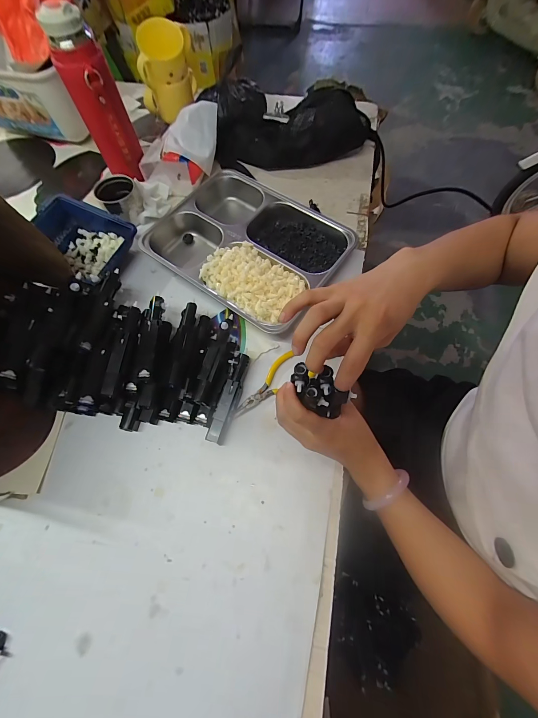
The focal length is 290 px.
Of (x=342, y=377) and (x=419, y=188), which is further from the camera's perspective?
(x=419, y=188)

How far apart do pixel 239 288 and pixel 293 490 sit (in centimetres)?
27.1

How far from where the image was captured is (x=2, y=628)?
309mm

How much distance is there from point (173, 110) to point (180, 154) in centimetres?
18.5

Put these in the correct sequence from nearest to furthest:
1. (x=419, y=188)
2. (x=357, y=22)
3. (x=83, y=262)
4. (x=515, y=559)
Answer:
1. (x=515, y=559)
2. (x=83, y=262)
3. (x=419, y=188)
4. (x=357, y=22)

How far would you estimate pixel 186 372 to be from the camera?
36.2 centimetres

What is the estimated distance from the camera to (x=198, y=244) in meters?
0.480

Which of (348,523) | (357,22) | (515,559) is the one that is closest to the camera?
(515,559)

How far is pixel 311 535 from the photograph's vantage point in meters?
0.329

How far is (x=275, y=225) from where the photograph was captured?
0.470m

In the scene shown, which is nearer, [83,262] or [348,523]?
[83,262]

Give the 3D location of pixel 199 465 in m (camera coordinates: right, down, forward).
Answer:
(-0.088, 0.135, 0.364)

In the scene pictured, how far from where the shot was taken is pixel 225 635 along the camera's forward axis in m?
0.302

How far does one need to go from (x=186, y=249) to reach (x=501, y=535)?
0.521 metres

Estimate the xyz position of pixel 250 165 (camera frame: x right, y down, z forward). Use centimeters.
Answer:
(-3.3, -35.3, 52.6)

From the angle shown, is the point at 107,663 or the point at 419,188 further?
the point at 419,188

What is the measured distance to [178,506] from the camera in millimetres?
349

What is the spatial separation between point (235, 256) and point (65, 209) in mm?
288

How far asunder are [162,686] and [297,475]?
0.797ft

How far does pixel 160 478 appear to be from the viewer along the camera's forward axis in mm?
360

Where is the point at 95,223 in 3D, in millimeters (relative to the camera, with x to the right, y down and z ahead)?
(-272, -213, 452)

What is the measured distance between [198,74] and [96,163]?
4.005 ft

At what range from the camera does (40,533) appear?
34.0 cm
